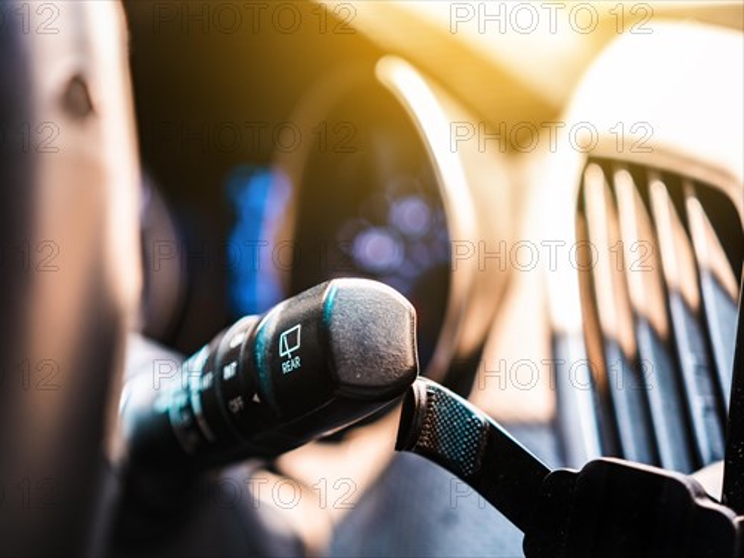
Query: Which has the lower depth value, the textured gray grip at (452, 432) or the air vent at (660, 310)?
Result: textured gray grip
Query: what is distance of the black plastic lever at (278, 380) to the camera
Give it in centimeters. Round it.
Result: 37
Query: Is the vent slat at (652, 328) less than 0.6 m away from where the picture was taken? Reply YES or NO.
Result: YES
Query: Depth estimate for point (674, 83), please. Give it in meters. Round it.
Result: 0.51
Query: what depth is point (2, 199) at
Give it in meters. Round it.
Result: 0.38
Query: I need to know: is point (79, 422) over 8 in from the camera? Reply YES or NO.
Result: YES
